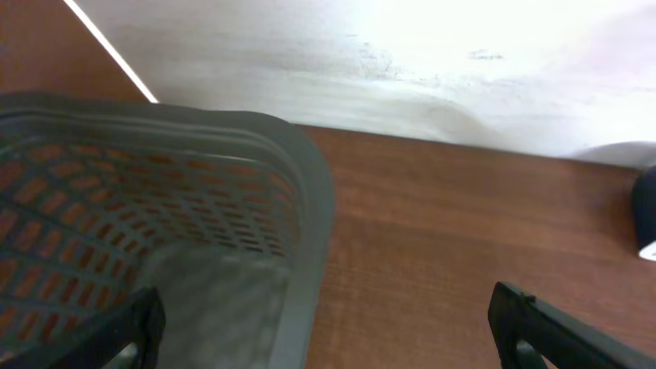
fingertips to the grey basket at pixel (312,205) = 0.099 metres.
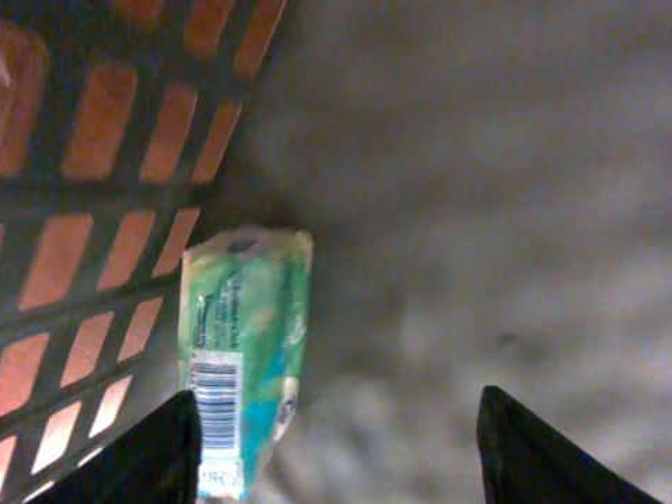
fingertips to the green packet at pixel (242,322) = 0.041 metres.
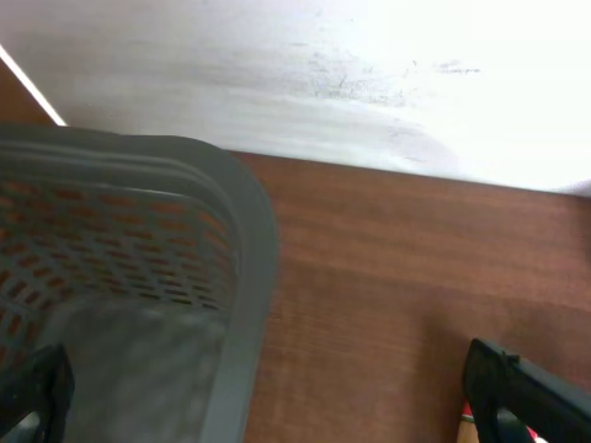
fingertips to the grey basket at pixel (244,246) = 0.100 metres.
